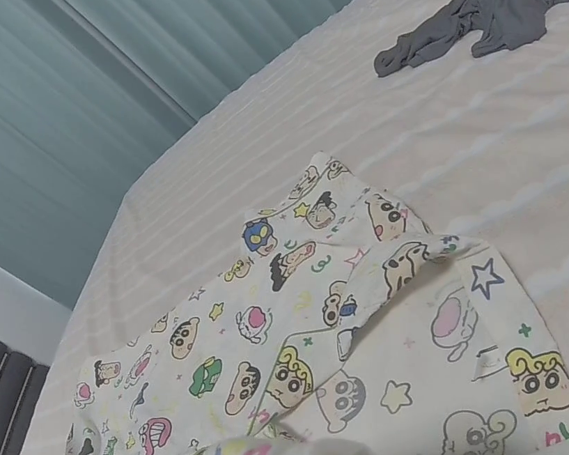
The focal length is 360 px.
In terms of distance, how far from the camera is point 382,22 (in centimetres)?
72.1

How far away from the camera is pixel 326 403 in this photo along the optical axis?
9.34 inches

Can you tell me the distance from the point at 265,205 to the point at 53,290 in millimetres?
2343

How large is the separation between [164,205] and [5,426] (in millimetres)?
1770

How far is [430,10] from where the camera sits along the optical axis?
23.87 inches

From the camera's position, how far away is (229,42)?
4.745 ft

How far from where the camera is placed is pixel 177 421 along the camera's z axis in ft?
1.08

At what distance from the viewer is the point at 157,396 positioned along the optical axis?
37.4 cm

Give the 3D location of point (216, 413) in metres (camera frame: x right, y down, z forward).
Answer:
(-0.064, 0.171, 0.304)

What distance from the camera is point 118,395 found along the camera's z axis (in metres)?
0.44

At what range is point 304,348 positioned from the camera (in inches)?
10.82

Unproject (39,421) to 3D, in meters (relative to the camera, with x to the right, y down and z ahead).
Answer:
(-0.559, 0.414, 0.637)

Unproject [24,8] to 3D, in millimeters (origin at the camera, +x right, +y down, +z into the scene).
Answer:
(-1078, -972, 1227)

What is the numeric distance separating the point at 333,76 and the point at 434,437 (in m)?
0.67

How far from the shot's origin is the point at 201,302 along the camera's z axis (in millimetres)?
440

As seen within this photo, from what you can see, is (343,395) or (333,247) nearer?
(343,395)

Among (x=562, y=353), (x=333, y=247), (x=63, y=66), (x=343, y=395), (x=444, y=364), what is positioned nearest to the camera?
(x=562, y=353)

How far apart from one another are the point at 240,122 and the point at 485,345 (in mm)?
843

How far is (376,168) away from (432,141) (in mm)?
66

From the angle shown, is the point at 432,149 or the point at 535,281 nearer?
the point at 535,281

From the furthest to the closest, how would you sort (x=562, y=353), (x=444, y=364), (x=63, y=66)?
(x=63, y=66) > (x=444, y=364) > (x=562, y=353)

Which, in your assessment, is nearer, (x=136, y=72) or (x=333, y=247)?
(x=333, y=247)

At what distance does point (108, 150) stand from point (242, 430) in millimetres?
1739
